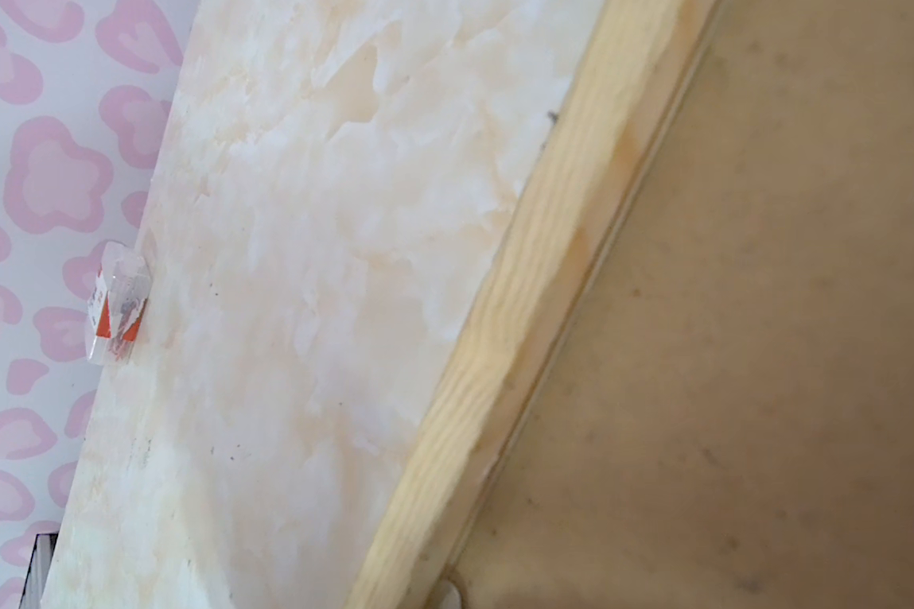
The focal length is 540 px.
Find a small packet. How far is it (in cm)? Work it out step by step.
Position in the image: (122, 286)
Endpoints: (101, 364), (131, 250)
Apparent span = sqrt((131 - 101)^2 + (364 - 250)^2) = 118 px
Physical span ≈ 7.8 cm
Distance from the camera = focal length * physical span / apparent span = 540 * 7.8 / 118 = 35.7 cm
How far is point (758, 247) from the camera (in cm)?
7.3
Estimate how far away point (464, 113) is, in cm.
13.7
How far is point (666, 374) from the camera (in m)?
0.080
